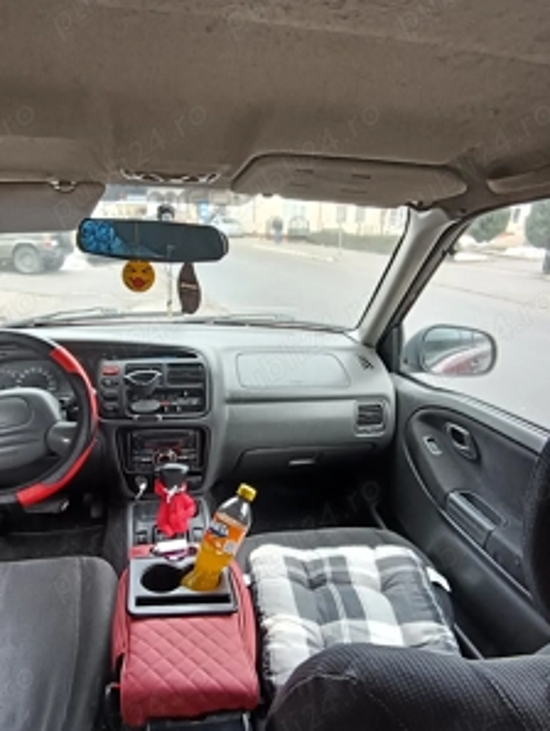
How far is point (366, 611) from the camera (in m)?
0.98
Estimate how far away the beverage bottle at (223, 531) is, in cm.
88.0
